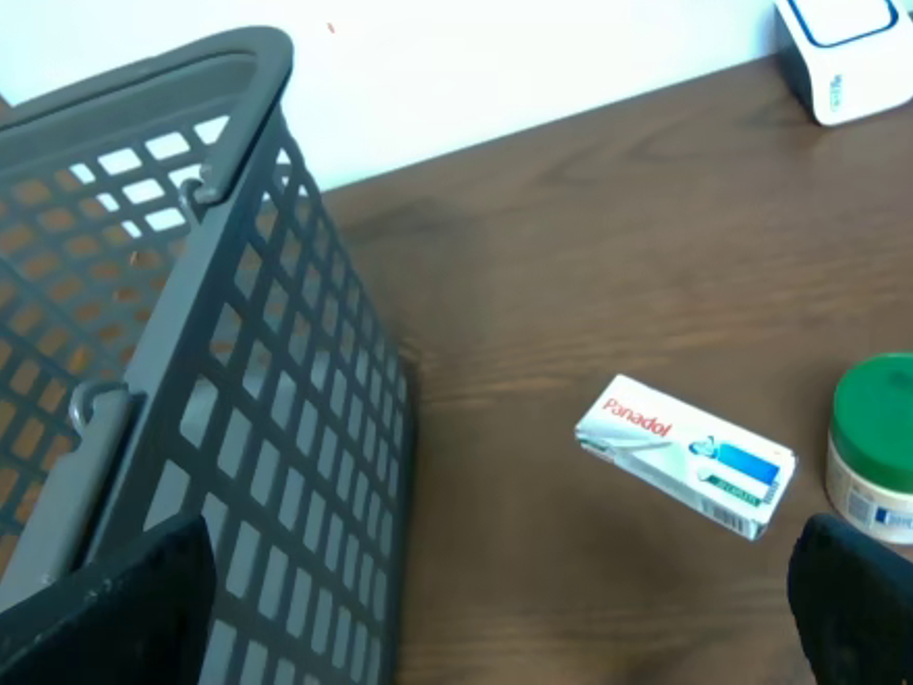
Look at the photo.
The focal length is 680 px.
left or right to line up w/ the white Panadol box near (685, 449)?
Right
distance left right from fingers to the green-lidded jar?
Right 0.187m
Would the hand remain short of the white Panadol box following a 0.1m forward move along its axis?
Yes
